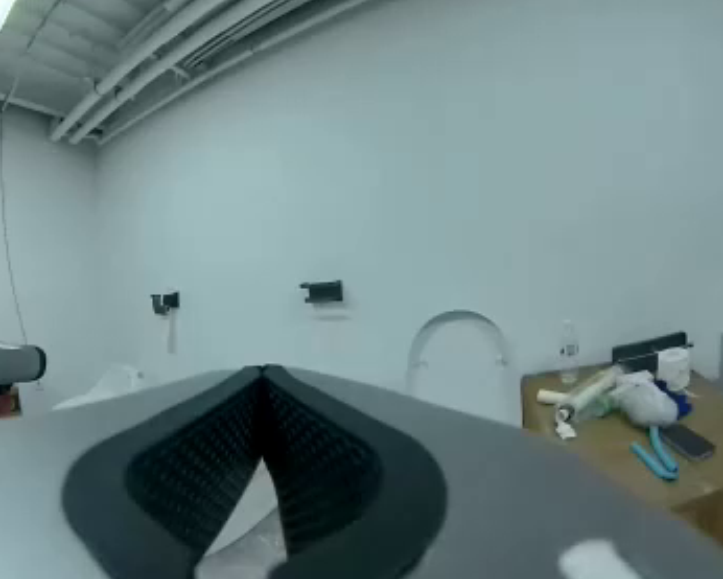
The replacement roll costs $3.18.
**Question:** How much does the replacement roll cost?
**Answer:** The replacement roll costs $3.18.

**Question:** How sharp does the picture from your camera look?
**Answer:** Soft and slightly blurry

**Question:** What is the distance between the camera and the surface at (521, 30)? No need to be exact.
**Answer:** The depth of the surface at (521, 30) is 1.1 m.

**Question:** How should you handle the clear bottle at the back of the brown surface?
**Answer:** Grip it gently and keep it upright

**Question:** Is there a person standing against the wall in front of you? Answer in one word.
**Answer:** No

